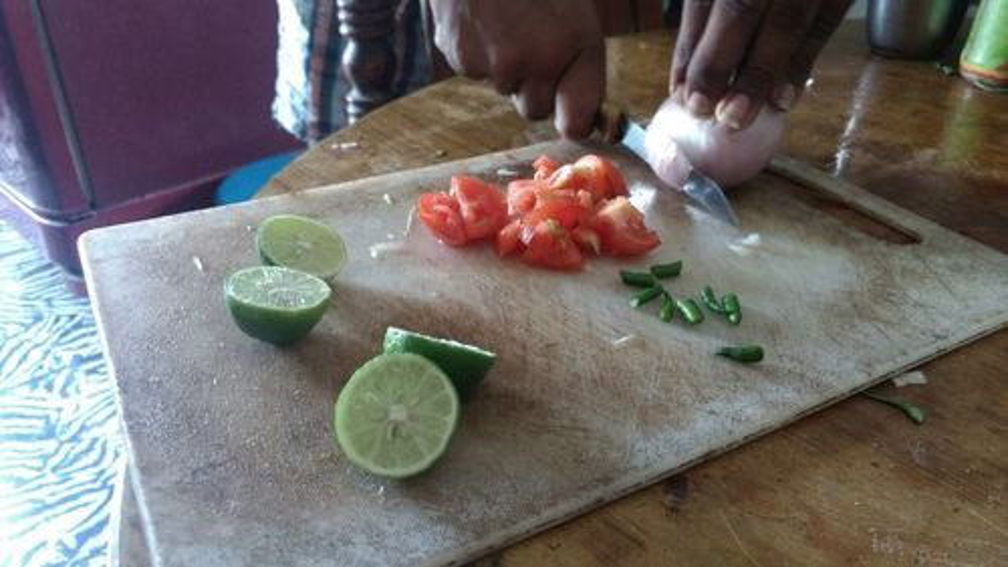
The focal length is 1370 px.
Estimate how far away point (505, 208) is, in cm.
68.3
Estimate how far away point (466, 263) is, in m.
0.66
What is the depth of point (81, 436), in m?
1.03
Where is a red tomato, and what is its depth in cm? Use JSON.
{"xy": [623, 229], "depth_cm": 67.4}
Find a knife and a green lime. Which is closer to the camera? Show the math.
Knife: at (638, 148), depth: about 76.8 cm
Green lime: at (396, 414), depth: about 53.0 cm
Compare the depths: 53.0 < 76.8
Closer to the camera: green lime
